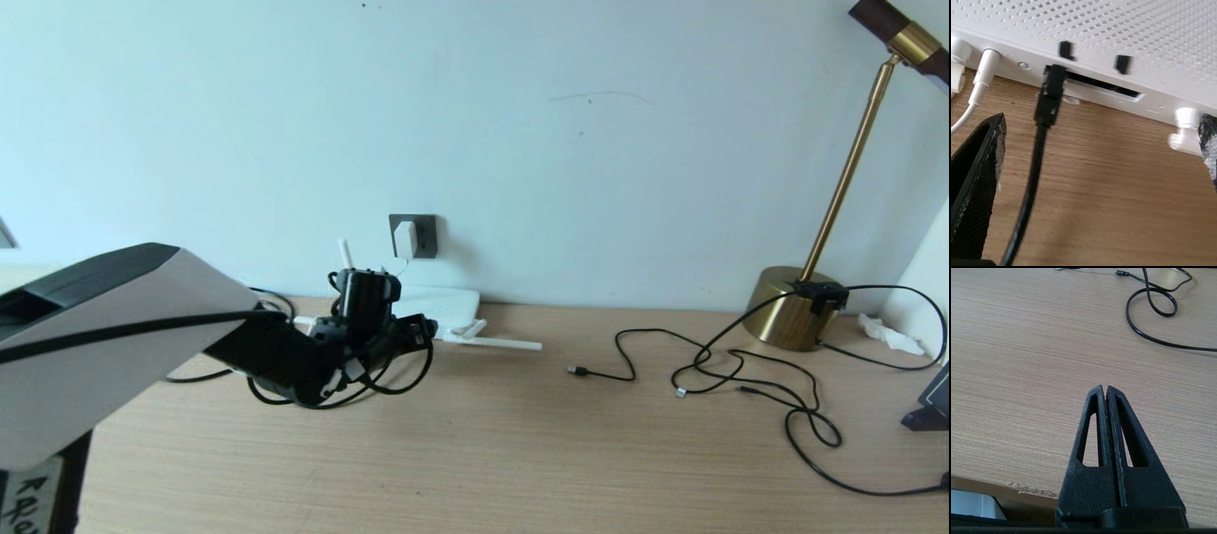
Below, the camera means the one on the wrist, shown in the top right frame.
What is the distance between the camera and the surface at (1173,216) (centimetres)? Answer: 16.6 centimetres
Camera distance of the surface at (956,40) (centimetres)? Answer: 13.5 centimetres
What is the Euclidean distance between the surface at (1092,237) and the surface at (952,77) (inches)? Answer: 4.0 inches
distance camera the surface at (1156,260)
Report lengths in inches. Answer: 6.0 inches
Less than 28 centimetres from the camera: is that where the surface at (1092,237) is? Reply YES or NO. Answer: YES
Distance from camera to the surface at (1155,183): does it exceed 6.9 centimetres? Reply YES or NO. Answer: YES
